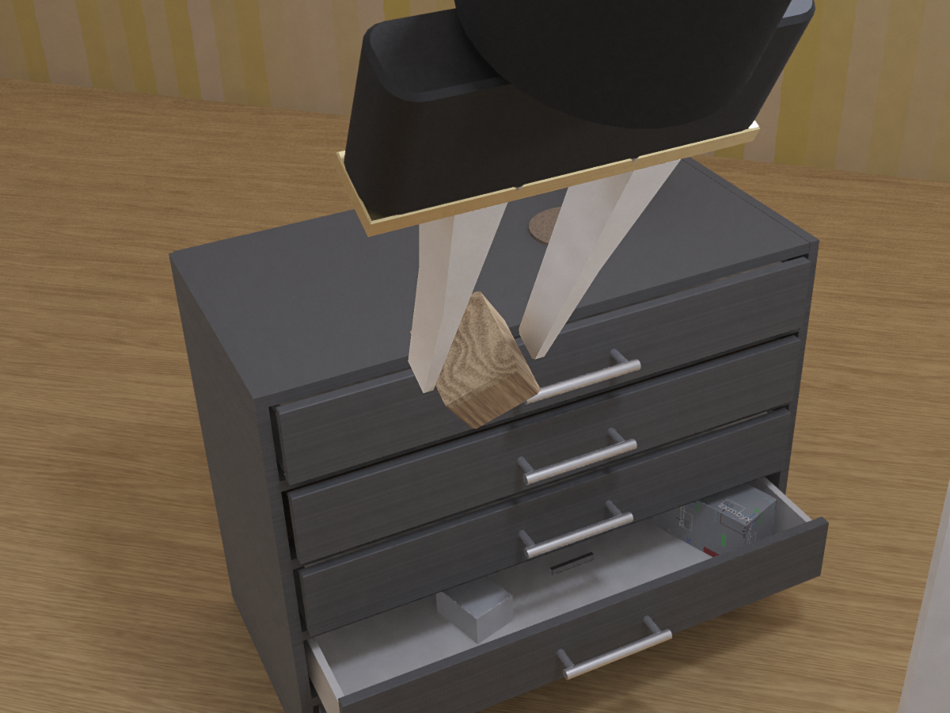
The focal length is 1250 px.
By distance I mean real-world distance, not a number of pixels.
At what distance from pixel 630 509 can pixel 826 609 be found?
35.0 cm

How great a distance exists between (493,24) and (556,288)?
0.140 metres

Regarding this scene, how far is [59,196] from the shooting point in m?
2.611

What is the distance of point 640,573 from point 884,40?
1.440 m

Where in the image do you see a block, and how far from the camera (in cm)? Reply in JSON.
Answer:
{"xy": [484, 367], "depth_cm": 39.8}

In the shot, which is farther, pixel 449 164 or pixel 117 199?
pixel 117 199

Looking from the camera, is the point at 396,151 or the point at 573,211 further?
the point at 573,211

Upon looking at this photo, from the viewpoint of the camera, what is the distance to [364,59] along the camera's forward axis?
0.270m

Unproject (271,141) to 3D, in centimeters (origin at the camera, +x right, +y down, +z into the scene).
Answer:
(-45.8, -48.3, 282.0)

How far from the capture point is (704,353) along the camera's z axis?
130.1 cm

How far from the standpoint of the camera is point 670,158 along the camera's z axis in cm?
33.1

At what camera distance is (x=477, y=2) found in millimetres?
262

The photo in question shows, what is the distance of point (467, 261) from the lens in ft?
1.099

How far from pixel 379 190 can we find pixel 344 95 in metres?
2.691

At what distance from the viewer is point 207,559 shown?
5.447 ft

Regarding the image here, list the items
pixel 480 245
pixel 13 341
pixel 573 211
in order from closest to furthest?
1. pixel 480 245
2. pixel 573 211
3. pixel 13 341

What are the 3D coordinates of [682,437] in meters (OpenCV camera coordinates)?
(0.227, 0.089, 1.368)

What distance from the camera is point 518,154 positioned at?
0.297 meters
